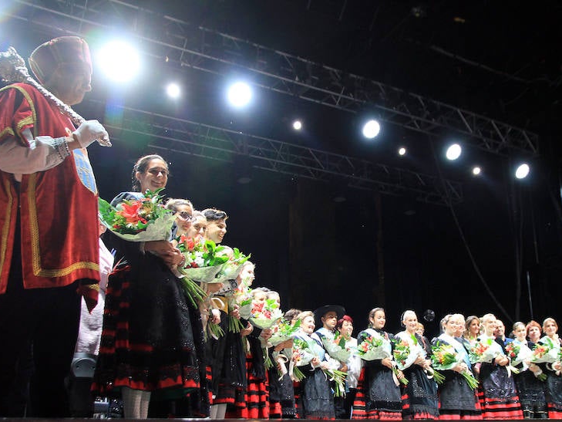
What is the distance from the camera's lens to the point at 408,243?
40.9 feet

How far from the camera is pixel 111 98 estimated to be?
7.74 m

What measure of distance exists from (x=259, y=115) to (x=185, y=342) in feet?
23.8

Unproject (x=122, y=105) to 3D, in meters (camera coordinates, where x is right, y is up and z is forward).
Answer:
(-2.13, 1.42, 7.90)

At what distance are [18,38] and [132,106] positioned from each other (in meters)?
1.80

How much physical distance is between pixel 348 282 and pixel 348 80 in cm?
458

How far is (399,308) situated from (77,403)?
10121mm

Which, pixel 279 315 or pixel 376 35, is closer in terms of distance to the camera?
pixel 279 315

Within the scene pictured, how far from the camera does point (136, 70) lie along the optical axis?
23.4ft

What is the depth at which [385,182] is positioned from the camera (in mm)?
11143

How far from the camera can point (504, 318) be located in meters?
11.2

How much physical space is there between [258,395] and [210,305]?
55.4 inches

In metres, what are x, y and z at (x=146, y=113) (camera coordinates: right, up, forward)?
(-1.96, 1.42, 8.59)

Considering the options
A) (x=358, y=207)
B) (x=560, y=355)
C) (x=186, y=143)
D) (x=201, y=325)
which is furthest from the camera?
(x=358, y=207)

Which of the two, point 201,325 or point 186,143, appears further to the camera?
point 186,143

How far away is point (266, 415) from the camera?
14.8ft

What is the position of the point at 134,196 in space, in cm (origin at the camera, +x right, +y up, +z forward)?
(-67, 7, 270)

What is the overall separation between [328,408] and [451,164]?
629 centimetres

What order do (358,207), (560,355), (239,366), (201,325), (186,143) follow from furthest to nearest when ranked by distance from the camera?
(358,207) → (186,143) → (560,355) → (239,366) → (201,325)

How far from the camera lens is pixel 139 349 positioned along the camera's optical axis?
7.95 ft

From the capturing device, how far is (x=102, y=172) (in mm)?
8968

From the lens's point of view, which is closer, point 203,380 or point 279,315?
point 203,380

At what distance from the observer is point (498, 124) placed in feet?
32.3
